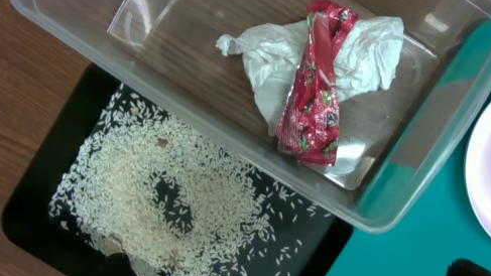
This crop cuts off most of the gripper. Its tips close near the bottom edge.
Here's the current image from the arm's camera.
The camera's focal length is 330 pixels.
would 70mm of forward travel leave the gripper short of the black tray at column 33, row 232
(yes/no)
Yes.
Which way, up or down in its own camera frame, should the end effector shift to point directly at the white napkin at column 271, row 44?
Up.
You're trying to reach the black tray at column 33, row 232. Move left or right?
Left.
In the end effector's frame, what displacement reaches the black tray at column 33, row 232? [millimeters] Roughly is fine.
Left by 245mm, down by 128mm, forward by 173mm.
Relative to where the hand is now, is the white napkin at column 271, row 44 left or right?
Left.
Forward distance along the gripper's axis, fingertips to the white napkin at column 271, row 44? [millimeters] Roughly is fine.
201mm.
